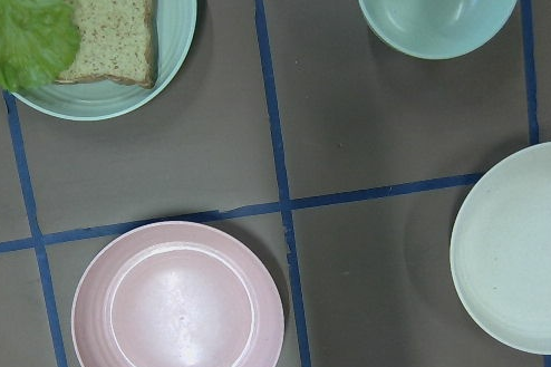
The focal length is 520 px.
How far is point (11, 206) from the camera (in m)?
0.504
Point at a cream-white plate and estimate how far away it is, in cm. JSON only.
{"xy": [533, 239], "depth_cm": 50.1}
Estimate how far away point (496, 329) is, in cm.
49.8
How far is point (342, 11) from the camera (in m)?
0.482
